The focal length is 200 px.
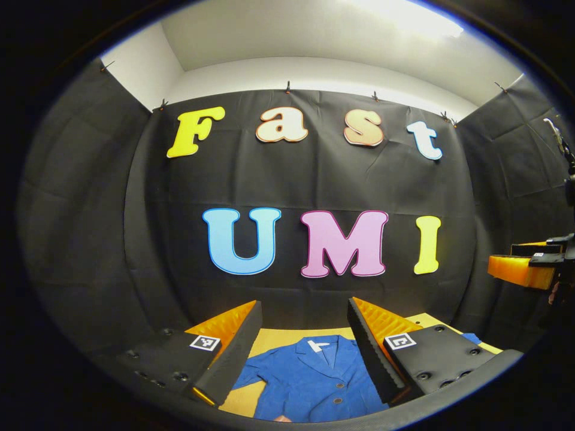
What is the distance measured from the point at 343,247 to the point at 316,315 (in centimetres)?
37.6

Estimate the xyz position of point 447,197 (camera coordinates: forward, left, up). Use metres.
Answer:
(0.742, -0.829, 0.113)

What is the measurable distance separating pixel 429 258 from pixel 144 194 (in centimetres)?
145.5

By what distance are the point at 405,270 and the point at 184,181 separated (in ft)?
3.706

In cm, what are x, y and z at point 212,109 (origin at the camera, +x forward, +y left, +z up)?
(84.5, 42.4, 65.6)

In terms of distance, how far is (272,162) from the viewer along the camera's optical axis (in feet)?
2.652

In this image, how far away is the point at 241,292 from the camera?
29.94 inches

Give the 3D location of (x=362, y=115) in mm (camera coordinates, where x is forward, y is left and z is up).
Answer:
(812, -376, 592)

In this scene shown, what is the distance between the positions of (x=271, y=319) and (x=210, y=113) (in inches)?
47.71

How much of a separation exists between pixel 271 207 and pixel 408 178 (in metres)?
0.650

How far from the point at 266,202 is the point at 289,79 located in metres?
0.873

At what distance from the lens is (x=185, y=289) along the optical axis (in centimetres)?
77.6

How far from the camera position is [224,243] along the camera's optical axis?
2.531 feet

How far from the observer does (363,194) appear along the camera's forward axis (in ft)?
2.500

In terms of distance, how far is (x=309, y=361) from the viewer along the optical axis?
48.8cm

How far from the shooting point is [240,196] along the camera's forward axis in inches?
31.15

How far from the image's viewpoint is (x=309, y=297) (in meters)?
0.750

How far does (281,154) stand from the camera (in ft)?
2.657
